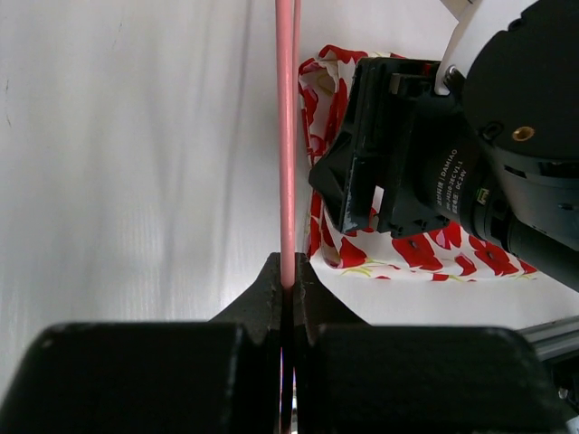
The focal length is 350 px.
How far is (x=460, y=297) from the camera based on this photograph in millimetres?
356

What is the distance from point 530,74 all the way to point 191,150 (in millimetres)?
196

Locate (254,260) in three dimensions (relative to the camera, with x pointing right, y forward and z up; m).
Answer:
(-0.027, 0.255, -0.030)

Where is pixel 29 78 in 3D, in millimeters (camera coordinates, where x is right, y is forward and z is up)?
(-151, 201, 81)

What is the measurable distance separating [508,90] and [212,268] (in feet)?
0.635

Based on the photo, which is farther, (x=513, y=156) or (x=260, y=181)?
(x=260, y=181)

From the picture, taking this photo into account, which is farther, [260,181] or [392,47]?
[392,47]

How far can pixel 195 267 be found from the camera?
0.235 meters

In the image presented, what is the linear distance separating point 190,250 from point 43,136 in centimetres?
10.7

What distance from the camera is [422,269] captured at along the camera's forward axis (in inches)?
11.63

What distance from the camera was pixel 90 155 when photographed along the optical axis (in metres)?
0.212

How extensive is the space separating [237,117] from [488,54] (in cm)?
18.0

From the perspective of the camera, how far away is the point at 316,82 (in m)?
0.279

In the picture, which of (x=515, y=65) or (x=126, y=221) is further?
(x=126, y=221)

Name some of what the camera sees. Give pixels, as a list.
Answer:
- hanger (288, 135)

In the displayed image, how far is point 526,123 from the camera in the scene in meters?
0.098

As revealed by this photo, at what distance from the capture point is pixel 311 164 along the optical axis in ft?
0.899

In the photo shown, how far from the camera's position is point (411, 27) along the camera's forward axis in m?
0.362
